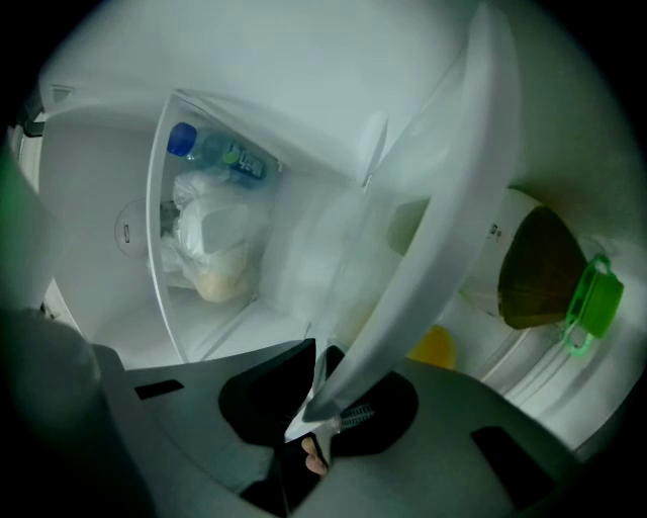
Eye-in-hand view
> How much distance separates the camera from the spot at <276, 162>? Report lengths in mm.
I'd estimate 294 mm.
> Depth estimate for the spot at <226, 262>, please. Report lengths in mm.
It's roughly 270 mm from the lens.
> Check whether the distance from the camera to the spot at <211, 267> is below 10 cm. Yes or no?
no
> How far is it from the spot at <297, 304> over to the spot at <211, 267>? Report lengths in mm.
Best guess: 259 mm.
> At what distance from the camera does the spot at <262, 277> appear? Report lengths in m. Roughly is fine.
Somewhere near 0.44 m.
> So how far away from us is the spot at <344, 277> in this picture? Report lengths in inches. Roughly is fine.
Depth: 15 in.
